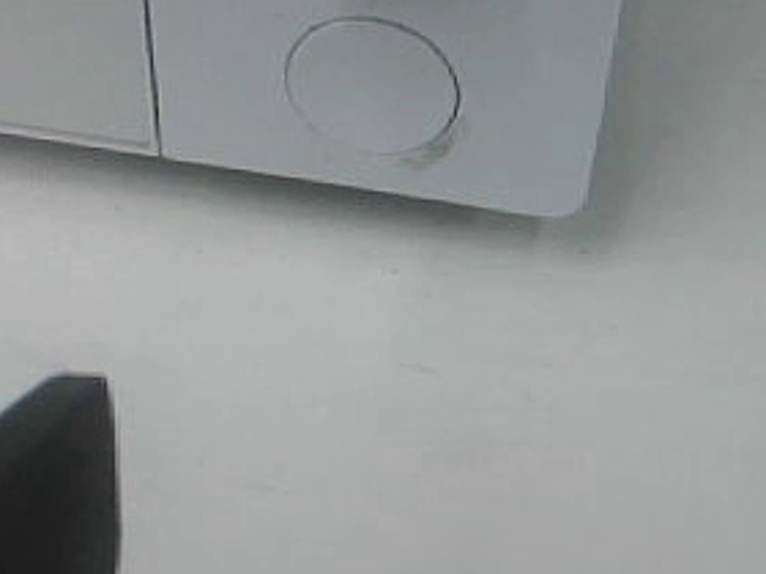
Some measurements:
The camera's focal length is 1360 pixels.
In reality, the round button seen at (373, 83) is 4 cm wide.
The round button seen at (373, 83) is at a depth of 28 cm.
